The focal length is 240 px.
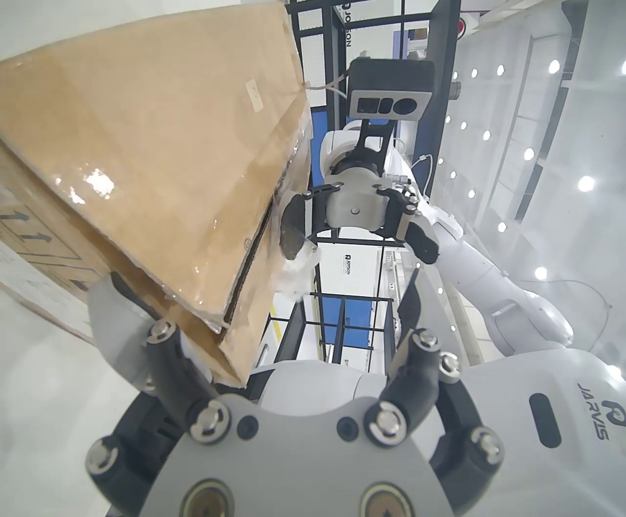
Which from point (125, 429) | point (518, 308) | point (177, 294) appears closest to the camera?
point (125, 429)

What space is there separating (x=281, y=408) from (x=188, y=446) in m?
0.449

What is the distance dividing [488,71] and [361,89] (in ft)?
19.477

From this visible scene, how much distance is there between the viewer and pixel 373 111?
0.632ft

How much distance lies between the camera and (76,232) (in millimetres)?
74

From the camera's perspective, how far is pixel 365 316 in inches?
137.10

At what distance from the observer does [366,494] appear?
4.3cm

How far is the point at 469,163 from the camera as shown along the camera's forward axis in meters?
4.509

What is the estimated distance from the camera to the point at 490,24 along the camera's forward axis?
358.5cm

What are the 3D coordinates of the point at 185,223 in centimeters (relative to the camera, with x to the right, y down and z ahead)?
(-5.1, -1.7, 10.5)

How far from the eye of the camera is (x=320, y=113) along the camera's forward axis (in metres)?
2.543

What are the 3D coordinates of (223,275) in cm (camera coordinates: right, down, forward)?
(-4.1, 0.7, 12.7)

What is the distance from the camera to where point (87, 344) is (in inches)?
8.55

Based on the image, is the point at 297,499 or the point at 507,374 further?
the point at 507,374

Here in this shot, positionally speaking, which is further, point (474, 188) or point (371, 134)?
point (474, 188)

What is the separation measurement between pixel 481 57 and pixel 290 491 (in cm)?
637.2

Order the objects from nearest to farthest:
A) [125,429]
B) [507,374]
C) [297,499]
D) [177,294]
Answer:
[297,499] < [125,429] < [177,294] < [507,374]

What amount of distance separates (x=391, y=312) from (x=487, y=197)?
13.758 ft

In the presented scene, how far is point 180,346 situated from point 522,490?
411 mm

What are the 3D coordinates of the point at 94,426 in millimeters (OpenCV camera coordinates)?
(-213, 170, 223)

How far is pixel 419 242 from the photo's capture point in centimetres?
18.4

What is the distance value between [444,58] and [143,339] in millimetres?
932

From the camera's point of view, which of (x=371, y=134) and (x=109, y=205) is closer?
(x=109, y=205)
